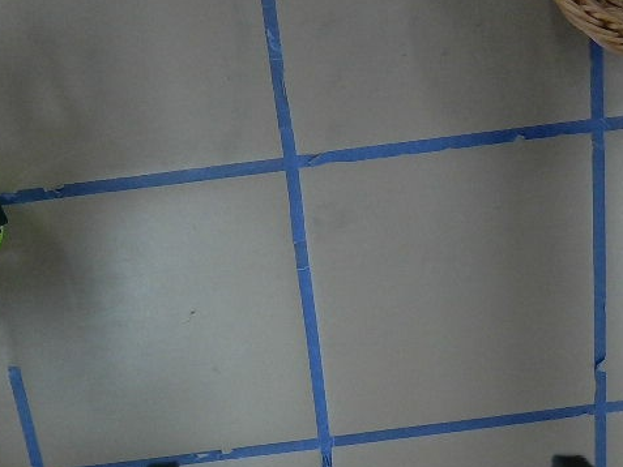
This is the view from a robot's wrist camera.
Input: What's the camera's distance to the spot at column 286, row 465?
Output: 51.7 cm
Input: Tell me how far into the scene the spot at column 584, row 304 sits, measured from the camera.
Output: 49.4 cm
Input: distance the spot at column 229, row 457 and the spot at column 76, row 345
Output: 15.9 cm
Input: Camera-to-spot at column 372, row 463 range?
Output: 51.9 cm
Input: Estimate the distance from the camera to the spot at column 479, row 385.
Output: 50.6 cm
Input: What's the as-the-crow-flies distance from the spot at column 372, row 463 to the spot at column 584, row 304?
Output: 22.3 cm
